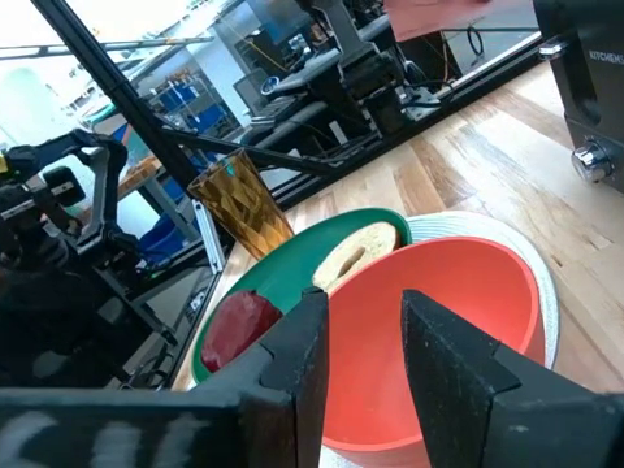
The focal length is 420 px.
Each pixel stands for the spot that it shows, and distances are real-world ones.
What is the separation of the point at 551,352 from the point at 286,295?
0.959 feet

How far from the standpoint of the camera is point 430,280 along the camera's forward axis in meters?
0.281

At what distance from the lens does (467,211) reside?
43.8 cm

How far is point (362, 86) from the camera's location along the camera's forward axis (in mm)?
679

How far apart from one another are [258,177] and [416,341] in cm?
50.6

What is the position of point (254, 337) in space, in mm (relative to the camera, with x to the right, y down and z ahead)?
(-49, 89, 368)

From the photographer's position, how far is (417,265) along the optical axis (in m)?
0.281

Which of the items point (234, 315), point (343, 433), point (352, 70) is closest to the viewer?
point (343, 433)

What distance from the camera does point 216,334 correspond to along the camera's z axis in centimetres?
37.6

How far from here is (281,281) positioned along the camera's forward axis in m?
0.501

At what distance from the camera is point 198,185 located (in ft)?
1.812

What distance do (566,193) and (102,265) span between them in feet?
2.690

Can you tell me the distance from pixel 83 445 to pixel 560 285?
1.029 ft

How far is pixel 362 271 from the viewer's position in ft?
0.940

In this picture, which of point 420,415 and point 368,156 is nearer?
point 420,415

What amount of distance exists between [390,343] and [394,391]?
0.033 meters

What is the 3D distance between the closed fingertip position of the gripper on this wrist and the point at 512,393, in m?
0.052

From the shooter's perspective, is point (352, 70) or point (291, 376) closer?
point (291, 376)

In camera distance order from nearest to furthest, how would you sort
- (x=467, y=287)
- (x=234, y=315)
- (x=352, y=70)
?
1. (x=467, y=287)
2. (x=234, y=315)
3. (x=352, y=70)

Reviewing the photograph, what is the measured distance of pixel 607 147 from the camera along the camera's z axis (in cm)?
29.7

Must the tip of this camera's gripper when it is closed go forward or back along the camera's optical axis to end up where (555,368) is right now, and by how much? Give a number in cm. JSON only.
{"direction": "forward", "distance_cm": 12.9}

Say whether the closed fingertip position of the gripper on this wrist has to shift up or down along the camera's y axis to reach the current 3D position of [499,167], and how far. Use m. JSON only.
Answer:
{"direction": "up", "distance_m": 0.095}

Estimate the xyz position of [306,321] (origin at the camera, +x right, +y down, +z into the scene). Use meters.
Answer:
(-0.001, 0.018, 0.085)

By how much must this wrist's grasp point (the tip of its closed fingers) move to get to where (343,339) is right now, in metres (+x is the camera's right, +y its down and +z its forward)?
(0.006, 0.049, 0.168)

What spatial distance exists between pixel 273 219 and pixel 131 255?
45.0 cm

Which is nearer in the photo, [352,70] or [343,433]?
[343,433]

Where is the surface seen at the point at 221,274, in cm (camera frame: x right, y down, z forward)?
(-15.0, 6.9, 71.9)
